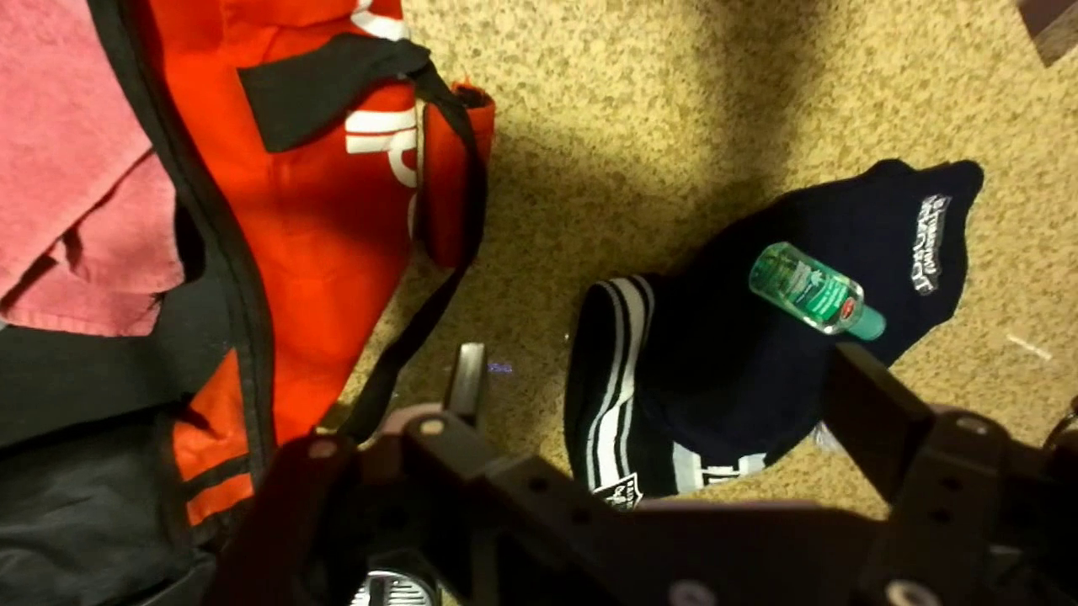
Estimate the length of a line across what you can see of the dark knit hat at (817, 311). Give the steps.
Physical size ≈ 32.7 cm
Opposite edges: (564, 431), (966, 241)
Size in the image = √((966 − 564)² + (431 − 241)²) = 445 px
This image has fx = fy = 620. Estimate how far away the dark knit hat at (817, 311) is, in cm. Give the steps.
Depth = focal length × physical size ÷ size in the image = 620 × 32.7 ÷ 445 = 45.6 cm
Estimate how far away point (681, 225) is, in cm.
42.8
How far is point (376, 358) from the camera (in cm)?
42.1
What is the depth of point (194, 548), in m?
0.358
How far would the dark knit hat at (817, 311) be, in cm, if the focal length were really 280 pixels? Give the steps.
Depth = focal length × physical size ÷ size in the image = 280 × 32.7 ÷ 445 = 20.6 cm
